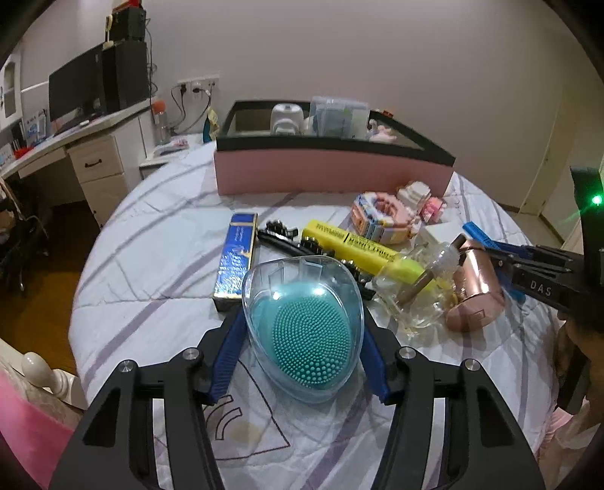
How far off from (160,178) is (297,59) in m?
1.210

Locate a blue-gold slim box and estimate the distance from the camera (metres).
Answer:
[236, 260], 0.139 metres

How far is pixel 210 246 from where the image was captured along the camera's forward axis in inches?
6.36

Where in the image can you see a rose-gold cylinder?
(475, 290)

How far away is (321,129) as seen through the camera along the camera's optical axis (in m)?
0.207

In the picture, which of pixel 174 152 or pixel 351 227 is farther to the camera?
pixel 174 152

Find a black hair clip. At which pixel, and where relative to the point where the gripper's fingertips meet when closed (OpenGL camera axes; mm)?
(283, 241), offset (-9, 39, -33)

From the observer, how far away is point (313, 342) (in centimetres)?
9.3

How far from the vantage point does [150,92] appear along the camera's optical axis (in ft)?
2.875

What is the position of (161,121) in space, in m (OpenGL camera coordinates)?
(-0.736, 0.689, -0.970)

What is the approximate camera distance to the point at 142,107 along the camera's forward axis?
0.808m

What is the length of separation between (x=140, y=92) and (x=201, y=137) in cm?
46.5

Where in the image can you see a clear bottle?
[411, 294]

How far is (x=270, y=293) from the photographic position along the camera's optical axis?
10.8cm

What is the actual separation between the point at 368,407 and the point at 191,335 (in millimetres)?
99

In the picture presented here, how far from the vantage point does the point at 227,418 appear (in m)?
0.081

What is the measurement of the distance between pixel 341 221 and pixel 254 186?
8.9cm

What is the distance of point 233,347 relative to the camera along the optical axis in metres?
0.090

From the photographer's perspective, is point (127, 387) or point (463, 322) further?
point (463, 322)

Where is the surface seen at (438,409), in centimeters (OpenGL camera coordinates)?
(7.7, -8.7, -8.6)

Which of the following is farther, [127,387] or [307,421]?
[307,421]

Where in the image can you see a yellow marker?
[362, 249]
